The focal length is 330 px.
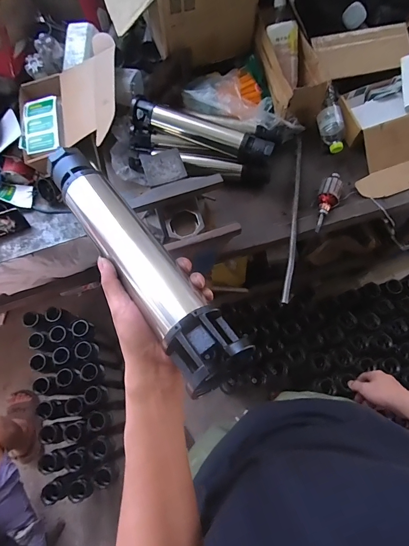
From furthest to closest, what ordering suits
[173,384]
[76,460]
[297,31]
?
[76,460] > [297,31] > [173,384]

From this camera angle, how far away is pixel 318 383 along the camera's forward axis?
108.1 centimetres

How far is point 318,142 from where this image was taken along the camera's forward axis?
928 mm

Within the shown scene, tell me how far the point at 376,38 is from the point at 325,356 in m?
0.955

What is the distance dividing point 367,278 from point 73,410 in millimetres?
1335

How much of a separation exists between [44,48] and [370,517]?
121.4cm

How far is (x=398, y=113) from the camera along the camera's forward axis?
34.80 inches

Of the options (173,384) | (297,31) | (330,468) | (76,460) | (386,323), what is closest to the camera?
(330,468)

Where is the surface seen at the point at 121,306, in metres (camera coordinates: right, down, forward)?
(-0.083, 0.034, 0.333)

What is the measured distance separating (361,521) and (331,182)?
0.768m

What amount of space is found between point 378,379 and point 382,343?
1.756ft

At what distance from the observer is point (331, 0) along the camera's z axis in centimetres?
89.1

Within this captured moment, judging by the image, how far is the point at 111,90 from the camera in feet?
2.833

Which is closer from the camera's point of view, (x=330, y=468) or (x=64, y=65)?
(x=330, y=468)

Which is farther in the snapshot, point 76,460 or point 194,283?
point 76,460

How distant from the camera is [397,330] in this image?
1.120 meters

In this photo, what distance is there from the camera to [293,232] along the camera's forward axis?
829 mm

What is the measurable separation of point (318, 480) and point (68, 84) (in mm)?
1084

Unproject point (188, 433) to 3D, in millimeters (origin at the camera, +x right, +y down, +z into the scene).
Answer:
(-64, 658, 1354)

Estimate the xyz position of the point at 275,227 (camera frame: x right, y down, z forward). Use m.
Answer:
(0.179, -0.113, 0.832)

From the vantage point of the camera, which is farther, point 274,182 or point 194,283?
point 274,182

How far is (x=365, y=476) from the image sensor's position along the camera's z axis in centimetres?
27.4

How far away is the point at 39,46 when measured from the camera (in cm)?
92.9
